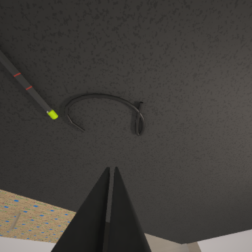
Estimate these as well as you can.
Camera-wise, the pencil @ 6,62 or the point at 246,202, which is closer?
pencil @ 6,62
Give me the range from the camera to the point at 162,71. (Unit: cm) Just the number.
15.5
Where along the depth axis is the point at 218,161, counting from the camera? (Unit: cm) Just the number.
30.0
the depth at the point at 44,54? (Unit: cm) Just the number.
12.7
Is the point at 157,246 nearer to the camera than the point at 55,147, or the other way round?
point at 55,147
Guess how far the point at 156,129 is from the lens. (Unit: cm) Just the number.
21.3
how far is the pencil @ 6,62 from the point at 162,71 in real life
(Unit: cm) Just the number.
17.9
